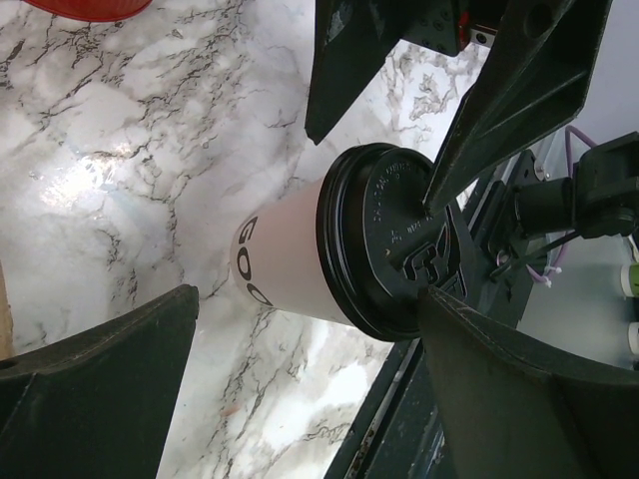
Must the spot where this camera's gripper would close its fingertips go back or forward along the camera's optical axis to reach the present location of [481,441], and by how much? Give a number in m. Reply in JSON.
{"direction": "back", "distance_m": 0.060}

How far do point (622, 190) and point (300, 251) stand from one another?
0.36 metres

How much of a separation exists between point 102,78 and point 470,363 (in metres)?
0.23

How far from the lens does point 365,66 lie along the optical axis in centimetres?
21.1

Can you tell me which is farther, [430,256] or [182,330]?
[430,256]

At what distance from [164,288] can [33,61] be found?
0.13 meters

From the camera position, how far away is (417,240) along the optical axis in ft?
0.55

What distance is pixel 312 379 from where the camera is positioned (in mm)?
273

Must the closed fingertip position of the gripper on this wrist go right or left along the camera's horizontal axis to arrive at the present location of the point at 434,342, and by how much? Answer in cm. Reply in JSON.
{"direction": "right", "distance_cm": 4.3}

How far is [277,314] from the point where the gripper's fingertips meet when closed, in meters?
0.12

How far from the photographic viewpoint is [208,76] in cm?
24.9

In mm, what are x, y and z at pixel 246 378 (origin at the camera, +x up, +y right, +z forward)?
(-83, -47, 242)

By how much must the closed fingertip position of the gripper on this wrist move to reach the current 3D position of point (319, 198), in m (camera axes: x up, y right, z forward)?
(0.038, 0.005, 0.012)

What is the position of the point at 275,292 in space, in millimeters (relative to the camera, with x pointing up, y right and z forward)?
(-25, -25, 205)

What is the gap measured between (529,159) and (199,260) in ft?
1.56

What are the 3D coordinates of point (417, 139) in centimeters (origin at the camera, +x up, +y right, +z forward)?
(10.3, 9.4, 38.4)

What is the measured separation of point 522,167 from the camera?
0.51 m

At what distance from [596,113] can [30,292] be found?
0.78 meters

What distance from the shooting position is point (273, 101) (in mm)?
279

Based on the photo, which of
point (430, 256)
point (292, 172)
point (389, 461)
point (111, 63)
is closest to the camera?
point (430, 256)

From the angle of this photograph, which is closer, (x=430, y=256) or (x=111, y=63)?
(x=430, y=256)

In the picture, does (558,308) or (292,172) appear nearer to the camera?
(292,172)

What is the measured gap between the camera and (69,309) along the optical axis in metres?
0.19

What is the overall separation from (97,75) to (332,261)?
169mm

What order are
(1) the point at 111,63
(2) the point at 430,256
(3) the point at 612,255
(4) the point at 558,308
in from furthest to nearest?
(3) the point at 612,255
(4) the point at 558,308
(1) the point at 111,63
(2) the point at 430,256

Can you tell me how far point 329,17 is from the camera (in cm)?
17.9

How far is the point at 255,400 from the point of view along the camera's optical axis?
9.61 inches
